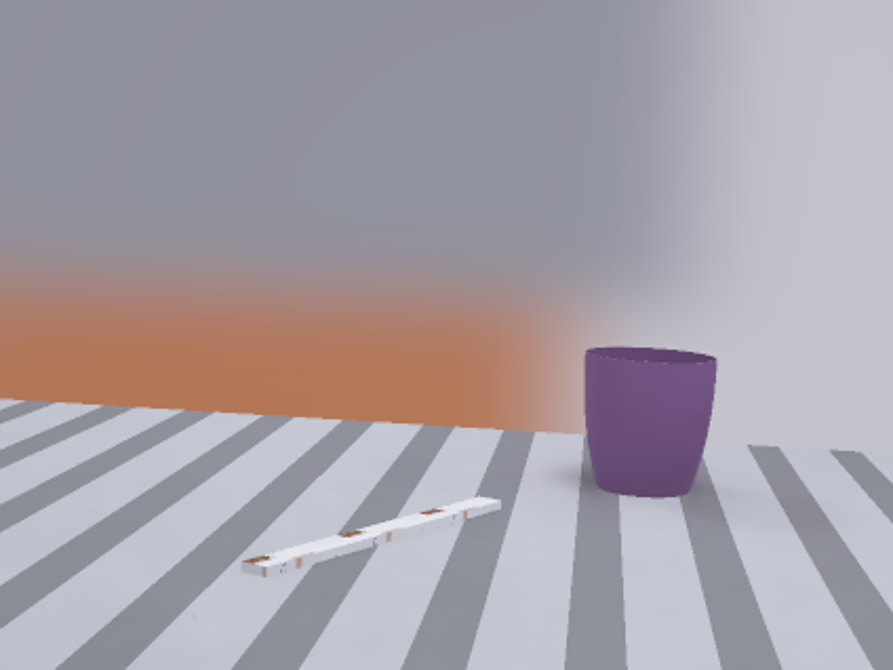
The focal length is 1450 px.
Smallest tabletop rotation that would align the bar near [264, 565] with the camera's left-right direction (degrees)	55
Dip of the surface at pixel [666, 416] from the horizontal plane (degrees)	85
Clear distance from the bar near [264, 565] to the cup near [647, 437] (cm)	8.4
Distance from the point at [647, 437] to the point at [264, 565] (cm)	27.6
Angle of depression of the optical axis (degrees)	6
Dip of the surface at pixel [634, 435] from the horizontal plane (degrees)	82
